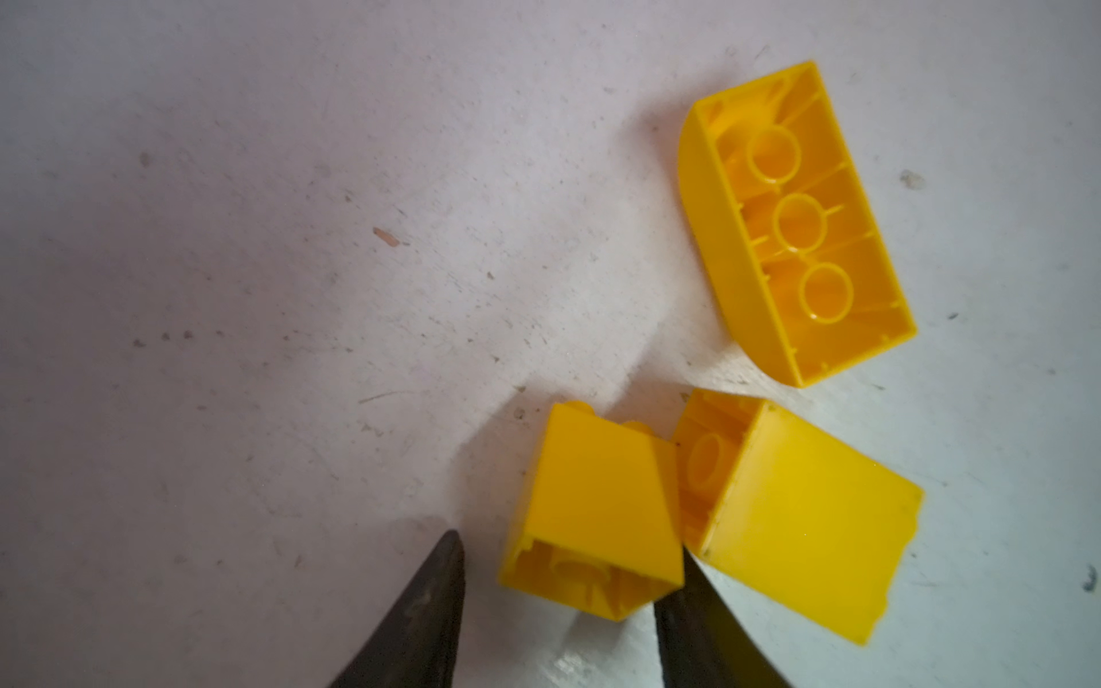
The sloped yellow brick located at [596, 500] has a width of 33 millimeters.
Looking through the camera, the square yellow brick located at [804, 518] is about 75 millimeters away.
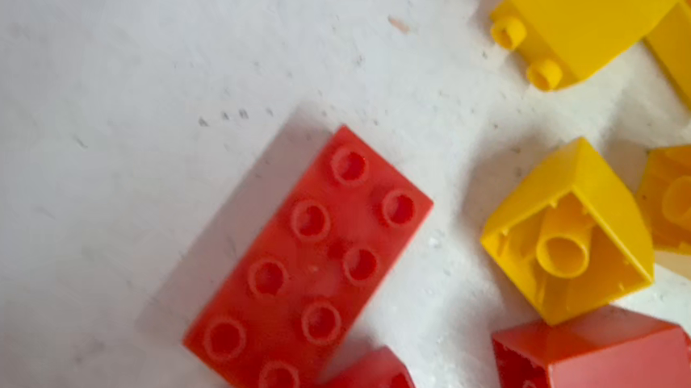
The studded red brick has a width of 31 millimeters.
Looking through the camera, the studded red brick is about 136 millimeters away.
